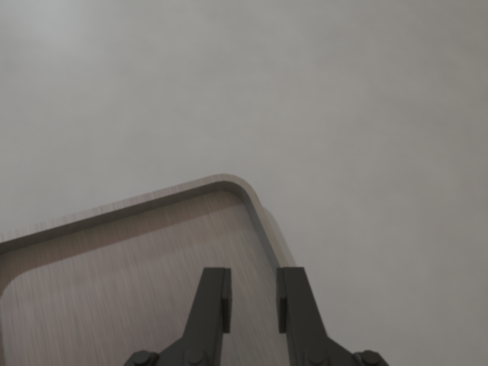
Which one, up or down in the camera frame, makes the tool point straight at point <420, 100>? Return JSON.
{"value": "up"}

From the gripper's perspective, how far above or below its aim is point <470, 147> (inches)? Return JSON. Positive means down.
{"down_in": -0.3}

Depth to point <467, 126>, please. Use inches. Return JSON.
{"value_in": 13.3}

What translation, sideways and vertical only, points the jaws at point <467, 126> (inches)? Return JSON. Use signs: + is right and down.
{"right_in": 8.4, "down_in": -0.9}

